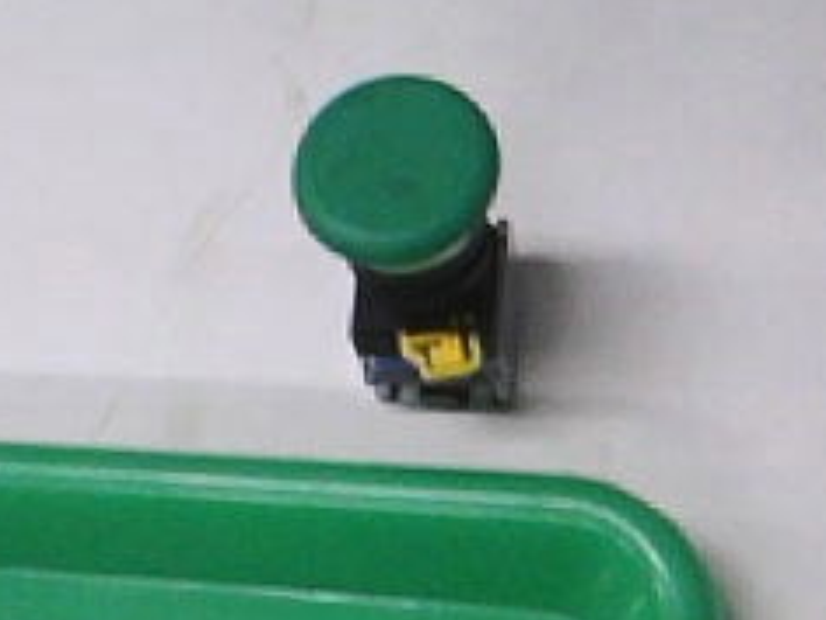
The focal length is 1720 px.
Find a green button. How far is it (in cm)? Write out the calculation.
Pixel: (400, 155)
Edge pixels: (295, 175), (498, 175)
Size in the image = 498 - 295 = 203 px
True size ≈ 3.7 cm
Depth = focal length × true size / size in the image = 1720 × 3.7 / 203 = 31.3 cm
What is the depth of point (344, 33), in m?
0.421
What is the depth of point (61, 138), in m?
0.424
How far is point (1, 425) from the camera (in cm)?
39.1
